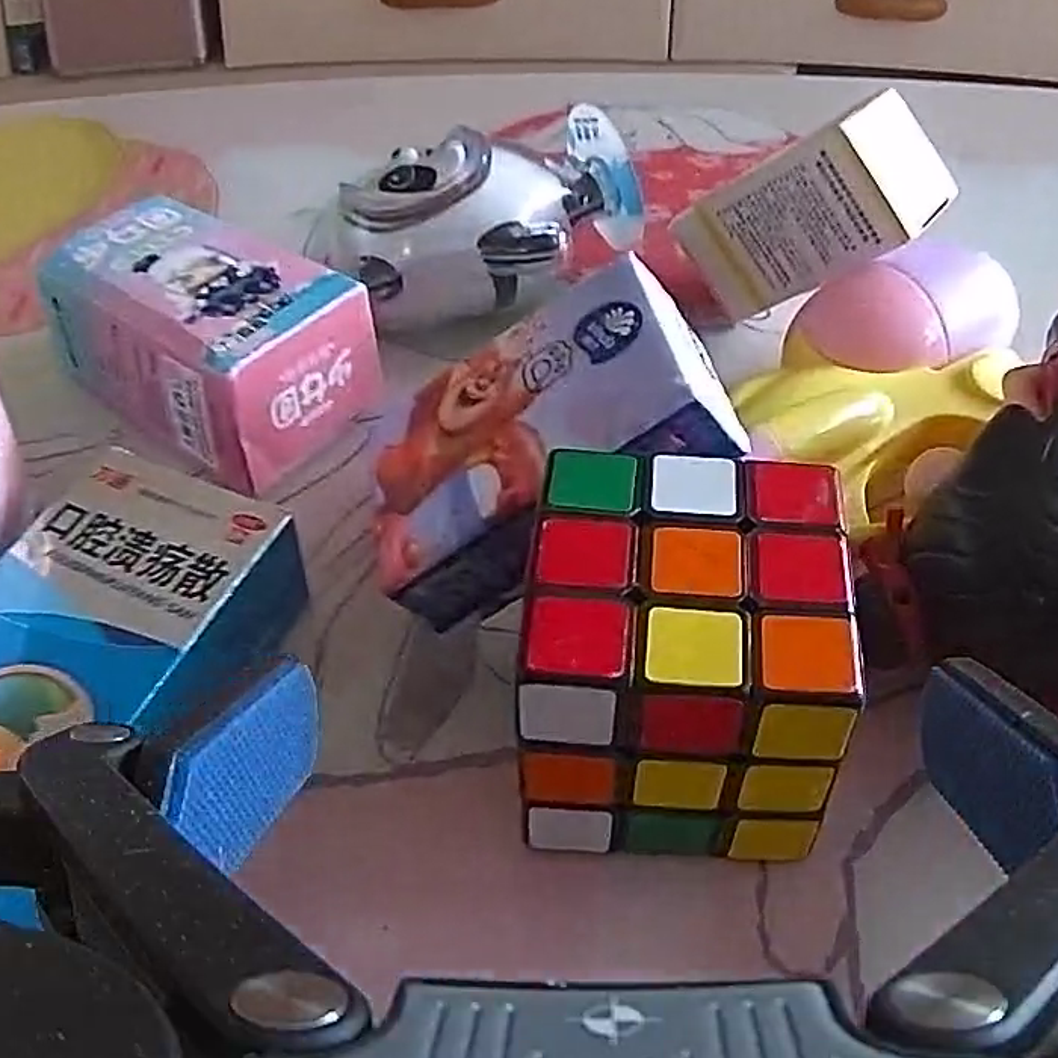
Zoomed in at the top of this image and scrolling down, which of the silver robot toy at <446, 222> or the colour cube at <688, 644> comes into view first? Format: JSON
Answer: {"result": "the silver robot toy"}
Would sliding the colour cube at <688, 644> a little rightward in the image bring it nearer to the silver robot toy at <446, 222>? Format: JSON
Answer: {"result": "no"}
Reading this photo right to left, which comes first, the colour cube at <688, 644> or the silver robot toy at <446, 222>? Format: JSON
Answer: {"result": "the colour cube"}
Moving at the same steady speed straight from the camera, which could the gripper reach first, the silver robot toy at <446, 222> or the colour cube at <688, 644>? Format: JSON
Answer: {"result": "the colour cube"}
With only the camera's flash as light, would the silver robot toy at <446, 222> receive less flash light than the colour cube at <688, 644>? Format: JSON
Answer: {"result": "yes"}
